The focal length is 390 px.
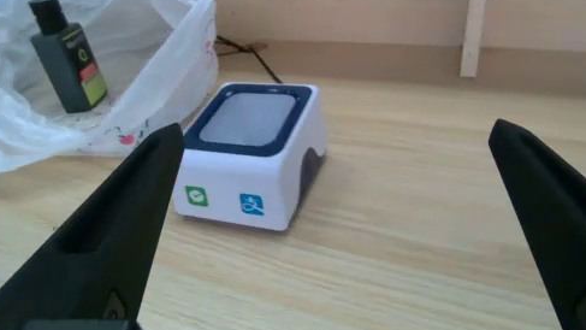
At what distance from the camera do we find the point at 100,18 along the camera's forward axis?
1.853 feet

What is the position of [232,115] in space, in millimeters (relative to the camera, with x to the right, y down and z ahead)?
(-49, -40, 322)

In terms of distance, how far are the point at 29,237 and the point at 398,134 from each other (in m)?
0.334

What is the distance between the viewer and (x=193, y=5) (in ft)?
1.440

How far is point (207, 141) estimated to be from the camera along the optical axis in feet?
0.988

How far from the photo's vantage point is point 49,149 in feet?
1.251

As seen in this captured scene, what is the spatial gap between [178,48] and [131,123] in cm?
8.8

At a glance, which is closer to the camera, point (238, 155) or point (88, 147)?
point (238, 155)

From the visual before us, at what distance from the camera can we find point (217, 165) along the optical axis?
282 mm

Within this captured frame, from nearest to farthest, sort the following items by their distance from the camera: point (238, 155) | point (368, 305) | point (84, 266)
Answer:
1. point (84, 266)
2. point (368, 305)
3. point (238, 155)

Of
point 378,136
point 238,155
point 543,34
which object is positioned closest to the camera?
point 238,155

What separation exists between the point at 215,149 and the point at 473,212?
0.637 ft

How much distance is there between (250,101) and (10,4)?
1.299 ft

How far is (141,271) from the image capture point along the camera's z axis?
9.1 cm

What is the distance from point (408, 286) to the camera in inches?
9.66

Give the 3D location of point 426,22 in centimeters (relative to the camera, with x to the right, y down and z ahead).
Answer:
(18.6, -19.9, 53.5)

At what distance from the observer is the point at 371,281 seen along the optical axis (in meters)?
0.252

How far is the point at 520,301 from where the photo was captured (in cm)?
22.6

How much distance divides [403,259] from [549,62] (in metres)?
0.355

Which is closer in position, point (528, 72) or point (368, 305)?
point (368, 305)

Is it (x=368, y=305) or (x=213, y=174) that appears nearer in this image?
(x=368, y=305)

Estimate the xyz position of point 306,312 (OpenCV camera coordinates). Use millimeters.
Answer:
(8, 90, 242)

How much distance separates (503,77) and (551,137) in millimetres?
126
